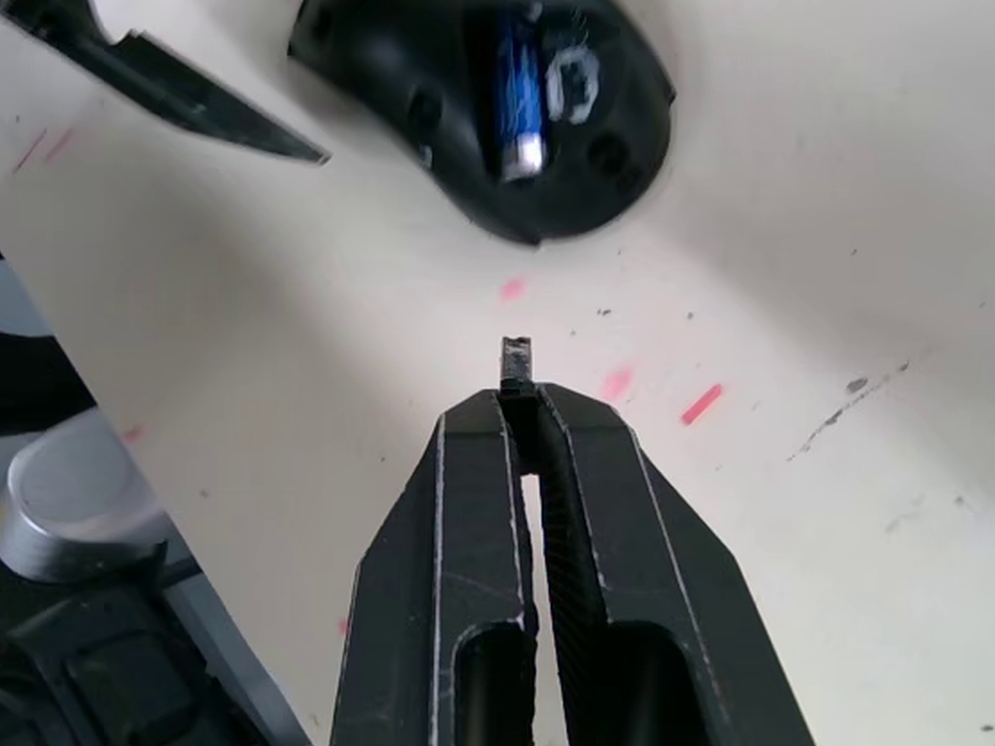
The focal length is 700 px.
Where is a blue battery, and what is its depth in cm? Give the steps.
Location: (522, 142)
Endpoints: (521, 15), (521, 178)
Size in the image = 178 - 15 = 163 px
Physical size ≈ 3.7 cm
Distance = focal length × physical size / size in the image = 700 × 3.7 / 163 = 15.9 cm
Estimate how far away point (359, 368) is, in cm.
19.7
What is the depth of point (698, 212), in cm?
16.5
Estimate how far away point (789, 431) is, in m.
0.152
